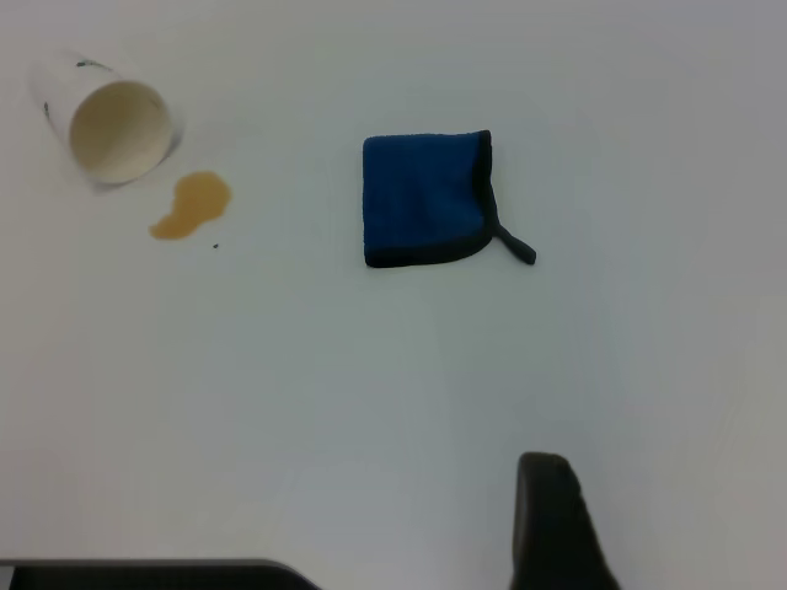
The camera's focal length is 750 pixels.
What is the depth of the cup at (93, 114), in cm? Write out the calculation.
Physical size: about 7.8 cm
Opposite edges: (60, 137), (141, 83)
Size in the image = sqrt((141 - 60)^2 + (137 - 83)^2) = 97 px
Depth = focal length * physical size / size in the image = 750 * 7.8 / 97 = 60.3 cm
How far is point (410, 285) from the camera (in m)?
0.565
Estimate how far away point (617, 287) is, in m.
0.554
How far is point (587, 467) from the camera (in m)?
0.484
